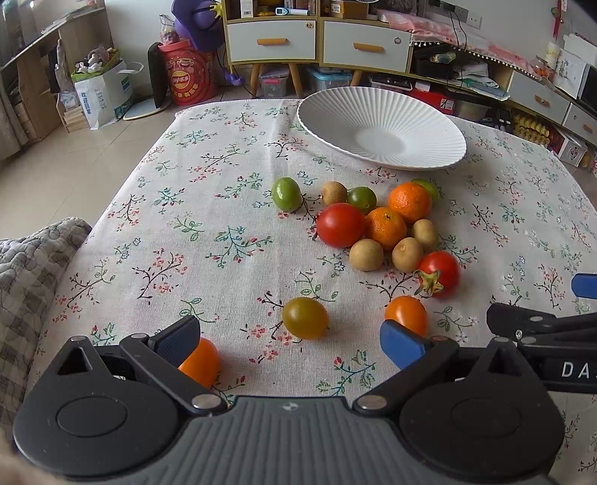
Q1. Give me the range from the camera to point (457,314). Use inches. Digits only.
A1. 7.5

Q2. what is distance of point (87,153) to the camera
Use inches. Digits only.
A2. 39.4

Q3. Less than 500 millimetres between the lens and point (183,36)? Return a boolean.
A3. false

